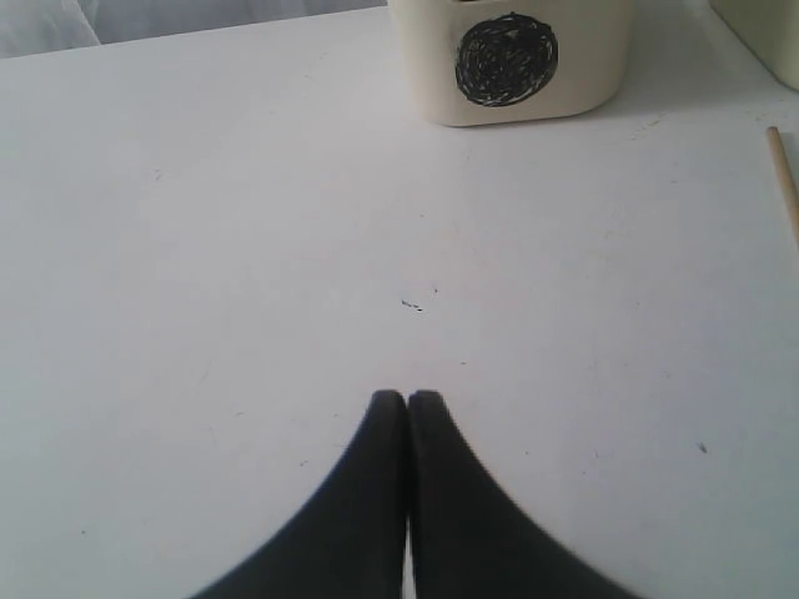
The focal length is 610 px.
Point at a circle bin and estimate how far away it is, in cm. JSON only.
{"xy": [506, 64], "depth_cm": 39.0}
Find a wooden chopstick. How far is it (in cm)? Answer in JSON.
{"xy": [785, 181], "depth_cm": 34.7}
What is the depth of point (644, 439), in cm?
24.5
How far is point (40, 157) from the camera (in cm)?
52.0
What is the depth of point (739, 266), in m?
0.308
